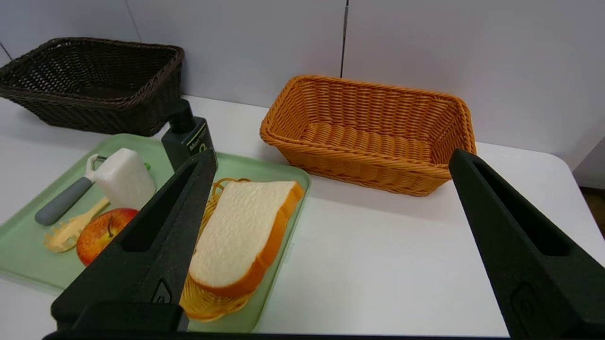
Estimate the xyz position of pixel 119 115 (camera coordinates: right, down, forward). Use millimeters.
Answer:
(-305, -96, 502)

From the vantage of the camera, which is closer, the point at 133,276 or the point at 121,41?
the point at 133,276

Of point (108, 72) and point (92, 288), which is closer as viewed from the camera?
point (92, 288)

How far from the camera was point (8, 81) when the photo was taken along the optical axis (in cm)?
56.5

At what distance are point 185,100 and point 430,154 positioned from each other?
0.389 m

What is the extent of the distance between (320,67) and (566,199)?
44.4cm

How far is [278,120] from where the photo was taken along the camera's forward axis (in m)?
0.481

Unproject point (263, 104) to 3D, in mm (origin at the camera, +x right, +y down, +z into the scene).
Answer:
(-86, -145, 635)

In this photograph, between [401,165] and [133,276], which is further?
[401,165]

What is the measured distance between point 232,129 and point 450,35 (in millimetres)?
398

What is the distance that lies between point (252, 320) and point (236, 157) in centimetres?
26.4

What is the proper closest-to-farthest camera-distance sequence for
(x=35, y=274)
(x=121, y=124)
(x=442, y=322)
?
(x=442, y=322) → (x=35, y=274) → (x=121, y=124)

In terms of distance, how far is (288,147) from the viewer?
0.417 meters

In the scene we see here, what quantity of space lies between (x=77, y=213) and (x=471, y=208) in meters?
0.494

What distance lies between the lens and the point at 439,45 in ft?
1.517

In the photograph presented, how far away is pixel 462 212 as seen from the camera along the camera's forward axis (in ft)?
1.471

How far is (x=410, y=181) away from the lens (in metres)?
0.431

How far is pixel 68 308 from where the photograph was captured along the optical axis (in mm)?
62

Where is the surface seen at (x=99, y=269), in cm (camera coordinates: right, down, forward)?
(-4.8, 2.2, 7.1)

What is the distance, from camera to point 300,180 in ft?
1.592

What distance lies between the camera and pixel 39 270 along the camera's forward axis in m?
0.366

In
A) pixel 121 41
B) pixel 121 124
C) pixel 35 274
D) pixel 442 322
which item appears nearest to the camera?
pixel 442 322

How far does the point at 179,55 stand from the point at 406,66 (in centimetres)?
40.4
